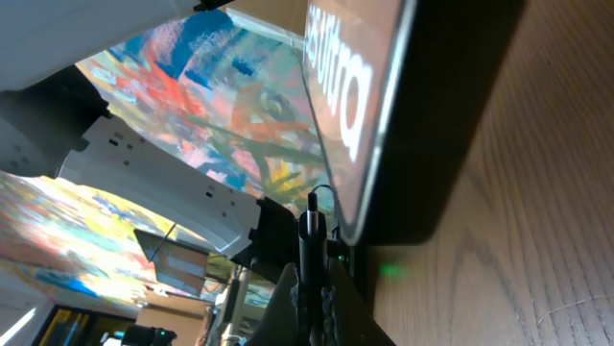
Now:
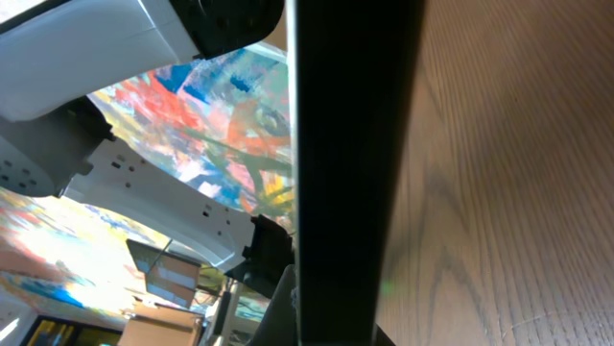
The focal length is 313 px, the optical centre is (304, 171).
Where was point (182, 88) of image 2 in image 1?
[184, 74]
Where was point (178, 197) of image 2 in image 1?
[180, 178]
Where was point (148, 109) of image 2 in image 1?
[150, 96]
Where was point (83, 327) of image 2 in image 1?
[98, 315]
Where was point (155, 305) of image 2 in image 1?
[166, 293]
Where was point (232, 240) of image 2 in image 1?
[238, 222]
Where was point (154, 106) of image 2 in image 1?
[156, 93]
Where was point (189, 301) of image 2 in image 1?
[199, 289]
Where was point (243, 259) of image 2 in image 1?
[249, 242]
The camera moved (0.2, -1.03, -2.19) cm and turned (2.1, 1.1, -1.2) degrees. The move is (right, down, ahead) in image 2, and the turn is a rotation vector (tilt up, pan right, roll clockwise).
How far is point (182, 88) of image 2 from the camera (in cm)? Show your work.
Match in image 1: (184, 74)
Lens distortion: small
Corrected for the turn = (184, 74) rotated by (-2.1, -1.1, 1.2) degrees = (180, 83)
Parallax in y = 83 - 88 = -5 px, too small to triangulate
Estimated depth ~ 93.4 cm
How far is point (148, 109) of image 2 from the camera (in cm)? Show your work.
Match in image 1: (150, 96)
Lens distortion: small
Corrected for the turn = (150, 96) rotated by (-2.1, -1.1, 1.2) degrees = (145, 104)
Parallax in y = 104 - 109 = -5 px, too small to triangulate
Estimated depth ~ 101.8 cm
